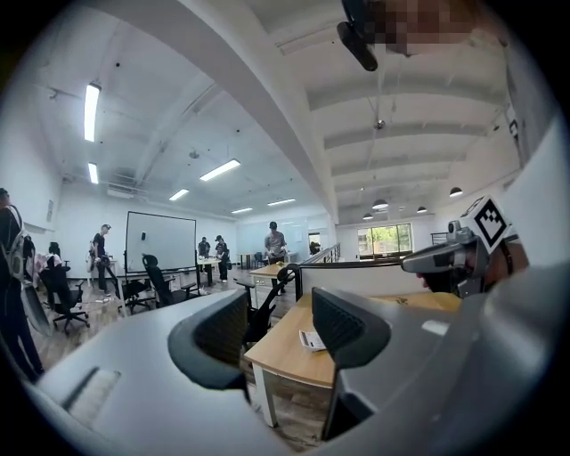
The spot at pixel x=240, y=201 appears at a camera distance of 23.2 feet.
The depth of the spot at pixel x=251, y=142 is 10.2 feet.
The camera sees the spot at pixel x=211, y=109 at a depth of 6.3 feet.
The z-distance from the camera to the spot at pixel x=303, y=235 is 20.3 feet.
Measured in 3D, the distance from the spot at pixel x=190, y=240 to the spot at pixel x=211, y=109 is 8.5 feet.
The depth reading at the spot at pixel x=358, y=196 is 19.6 feet.
